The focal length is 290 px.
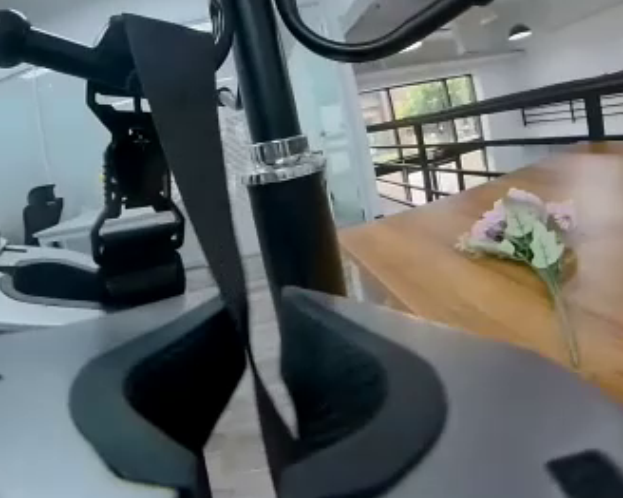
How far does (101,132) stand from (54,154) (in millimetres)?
592

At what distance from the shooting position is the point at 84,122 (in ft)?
6.637

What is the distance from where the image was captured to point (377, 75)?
499.1 centimetres

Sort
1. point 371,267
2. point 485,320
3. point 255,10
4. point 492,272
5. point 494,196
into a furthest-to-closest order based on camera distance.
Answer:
1. point 494,196
2. point 371,267
3. point 492,272
4. point 485,320
5. point 255,10

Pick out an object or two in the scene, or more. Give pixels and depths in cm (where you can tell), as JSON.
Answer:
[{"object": "ball-tipped hook", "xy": [6, 38]}, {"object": "coat rack pole", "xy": [261, 92], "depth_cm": 13.3}, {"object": "flat strap", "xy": [200, 225]}]

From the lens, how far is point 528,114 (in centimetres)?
561.3

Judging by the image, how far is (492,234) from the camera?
0.392m

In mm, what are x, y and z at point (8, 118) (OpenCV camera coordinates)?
(-3143, -1083, 1786)

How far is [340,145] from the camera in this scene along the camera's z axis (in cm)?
262.8

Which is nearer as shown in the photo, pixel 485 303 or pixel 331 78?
pixel 485 303

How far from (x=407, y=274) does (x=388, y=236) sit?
0.155 m

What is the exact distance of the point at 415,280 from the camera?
402 millimetres

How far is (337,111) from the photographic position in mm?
2468

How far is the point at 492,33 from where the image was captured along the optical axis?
4.008m

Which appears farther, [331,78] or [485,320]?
[331,78]

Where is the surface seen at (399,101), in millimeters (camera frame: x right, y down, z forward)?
(1918, -2893, 5307)

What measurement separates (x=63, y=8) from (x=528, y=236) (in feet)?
12.342

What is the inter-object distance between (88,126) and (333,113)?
241.7 cm
